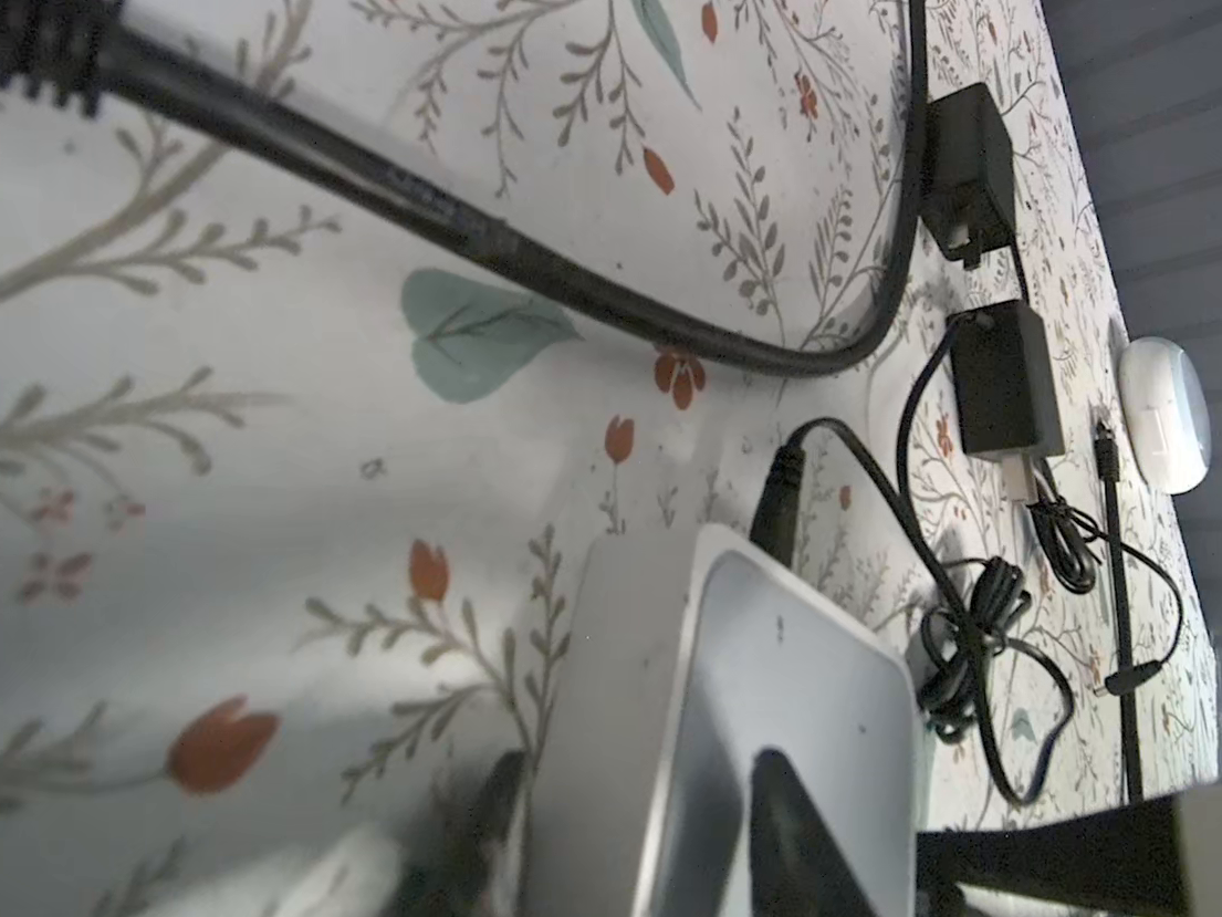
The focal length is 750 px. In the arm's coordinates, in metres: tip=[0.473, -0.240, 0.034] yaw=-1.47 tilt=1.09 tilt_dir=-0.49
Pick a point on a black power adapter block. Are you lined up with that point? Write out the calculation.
Black power adapter block: at (998, 344)
Spot straight below the gripper: (633, 801)
Offset right in the picture ≈ 0.183 m
Offset up in the picture ≈ 0.112 m
Picture right, in the arm's axes = (cos(yaw), sin(yaw)) = (cos(-1.47), sin(-1.47)) = (0.101, -0.995)
Picture up, in the arm's axes = (-sin(yaw), cos(yaw)) = (0.995, 0.101)
Move = offset right * picture right + offset up * picture up = 0.183 * (0.101, -0.995) + 0.112 * (0.995, 0.101) = (0.130, -0.171) m
New position = tip + move = (0.473, -0.240) + (0.130, -0.171) = (0.603, -0.411) m
Distance to move = sqrt(0.130^2 + (-0.171)^2) = 0.215 m
Lined up (within 0.02 m)? 0.215 >= 0.02, so no
